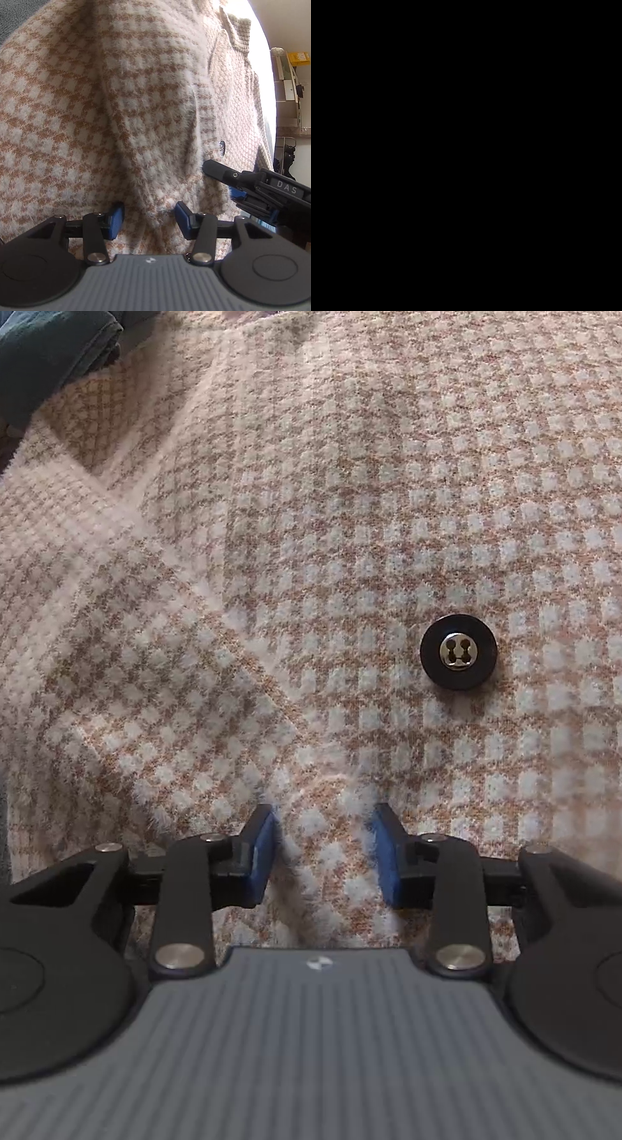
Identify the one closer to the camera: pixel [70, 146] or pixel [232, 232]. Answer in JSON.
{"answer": "pixel [232, 232]"}

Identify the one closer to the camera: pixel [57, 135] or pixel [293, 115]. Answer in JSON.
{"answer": "pixel [57, 135]"}

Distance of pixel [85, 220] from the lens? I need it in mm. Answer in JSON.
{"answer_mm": 89}

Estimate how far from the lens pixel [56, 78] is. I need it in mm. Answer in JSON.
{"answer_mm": 94}

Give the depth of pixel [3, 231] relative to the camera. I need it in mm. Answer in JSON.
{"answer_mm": 74}

